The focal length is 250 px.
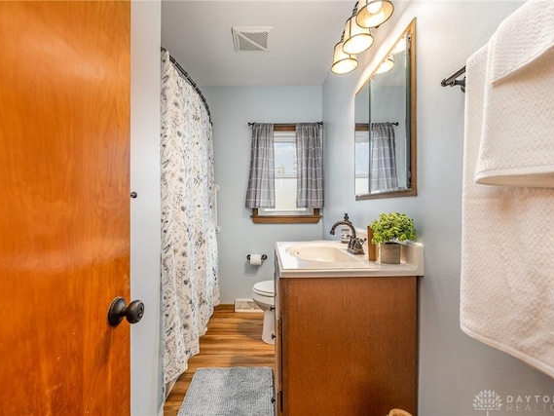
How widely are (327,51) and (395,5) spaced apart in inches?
37.7

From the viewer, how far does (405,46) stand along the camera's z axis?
1138 mm

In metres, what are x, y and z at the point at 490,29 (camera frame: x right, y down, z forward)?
(0.60, -0.50, 0.72)

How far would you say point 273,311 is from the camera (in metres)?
2.03

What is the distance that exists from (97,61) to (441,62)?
108 centimetres

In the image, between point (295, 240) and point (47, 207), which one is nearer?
point (47, 207)

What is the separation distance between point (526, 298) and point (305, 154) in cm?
233

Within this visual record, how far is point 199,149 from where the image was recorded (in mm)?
1987

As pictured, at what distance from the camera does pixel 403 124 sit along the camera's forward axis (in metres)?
1.16

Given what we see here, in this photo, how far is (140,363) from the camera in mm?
1064

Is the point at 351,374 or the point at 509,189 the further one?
the point at 351,374

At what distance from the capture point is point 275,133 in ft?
9.06

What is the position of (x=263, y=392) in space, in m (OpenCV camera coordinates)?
(-0.09, 1.15, 1.55)

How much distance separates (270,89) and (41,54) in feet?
8.58

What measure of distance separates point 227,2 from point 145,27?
75 centimetres

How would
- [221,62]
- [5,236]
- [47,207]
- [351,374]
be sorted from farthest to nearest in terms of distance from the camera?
[221,62], [351,374], [47,207], [5,236]

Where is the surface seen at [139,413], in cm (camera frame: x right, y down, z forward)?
(-59, 88, 104)

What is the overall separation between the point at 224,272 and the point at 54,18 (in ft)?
8.37

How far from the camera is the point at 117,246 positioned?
1.88 feet

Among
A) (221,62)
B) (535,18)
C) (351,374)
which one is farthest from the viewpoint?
(221,62)

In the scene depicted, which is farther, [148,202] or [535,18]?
[148,202]

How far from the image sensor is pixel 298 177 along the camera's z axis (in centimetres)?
273

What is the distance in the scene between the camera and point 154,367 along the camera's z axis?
121 centimetres
